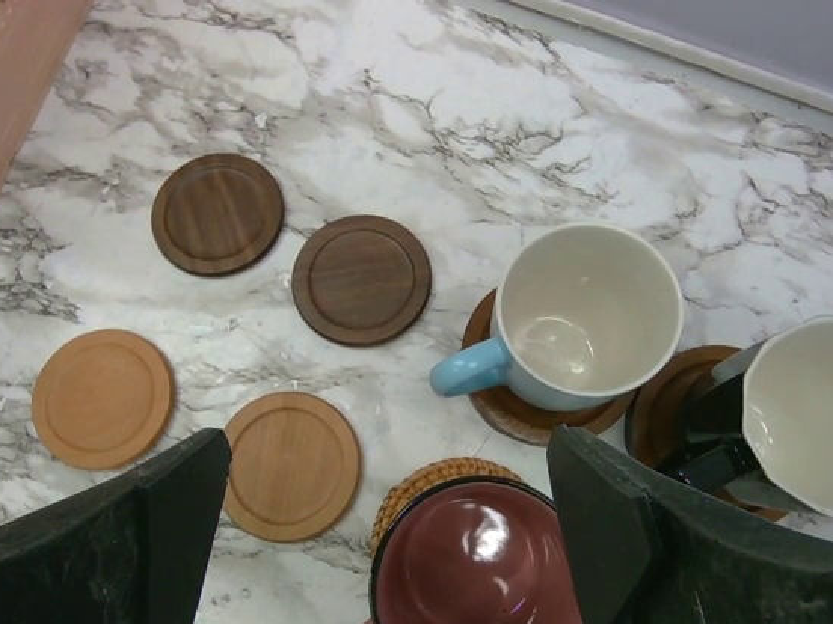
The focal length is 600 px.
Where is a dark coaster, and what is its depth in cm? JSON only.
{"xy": [362, 270], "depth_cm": 38.4}
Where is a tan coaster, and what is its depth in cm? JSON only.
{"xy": [104, 385], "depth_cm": 37.3}
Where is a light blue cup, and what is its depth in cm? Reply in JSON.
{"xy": [587, 312], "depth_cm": 34.4}
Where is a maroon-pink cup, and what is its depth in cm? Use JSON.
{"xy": [477, 621], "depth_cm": 32.7}
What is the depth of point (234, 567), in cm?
35.1
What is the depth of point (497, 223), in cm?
39.5
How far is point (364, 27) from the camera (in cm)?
43.5
